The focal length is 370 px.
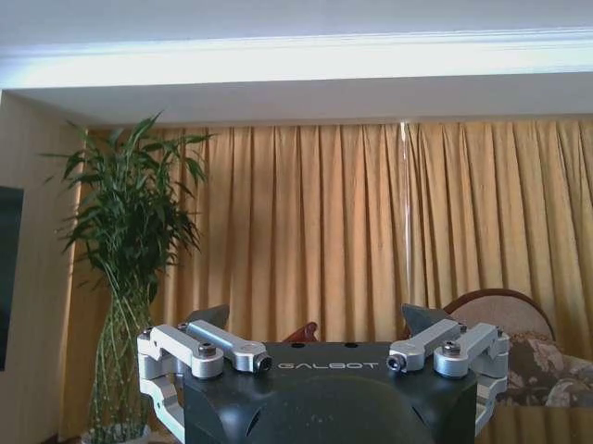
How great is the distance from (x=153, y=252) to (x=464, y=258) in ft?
7.035

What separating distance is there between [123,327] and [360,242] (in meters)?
1.640

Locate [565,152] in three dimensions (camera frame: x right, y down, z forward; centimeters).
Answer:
(206.2, -57.5, 278.9)

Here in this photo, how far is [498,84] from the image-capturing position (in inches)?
83.94

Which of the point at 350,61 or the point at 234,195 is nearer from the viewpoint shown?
the point at 350,61

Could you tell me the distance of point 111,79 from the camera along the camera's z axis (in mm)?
2117

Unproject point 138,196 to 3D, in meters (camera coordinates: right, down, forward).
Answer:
(-0.883, -0.168, 2.018)

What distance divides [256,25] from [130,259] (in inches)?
57.12

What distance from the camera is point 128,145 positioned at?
2.044 metres

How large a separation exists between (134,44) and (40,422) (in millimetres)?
2485

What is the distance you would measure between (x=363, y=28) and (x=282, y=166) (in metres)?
1.141

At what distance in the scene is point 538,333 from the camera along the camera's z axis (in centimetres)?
183.8

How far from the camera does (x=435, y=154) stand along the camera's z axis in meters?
2.819

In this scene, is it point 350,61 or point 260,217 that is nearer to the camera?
point 350,61

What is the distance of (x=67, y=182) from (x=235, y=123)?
1311 millimetres

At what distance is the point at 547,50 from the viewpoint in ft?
6.626

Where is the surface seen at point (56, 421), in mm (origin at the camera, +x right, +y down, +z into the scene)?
(-1685, 1360, 2526)

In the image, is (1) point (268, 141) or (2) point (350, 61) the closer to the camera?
(2) point (350, 61)

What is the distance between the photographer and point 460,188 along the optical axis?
9.099 ft

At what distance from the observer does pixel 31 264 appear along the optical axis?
7.677 feet

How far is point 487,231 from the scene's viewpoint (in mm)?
2710
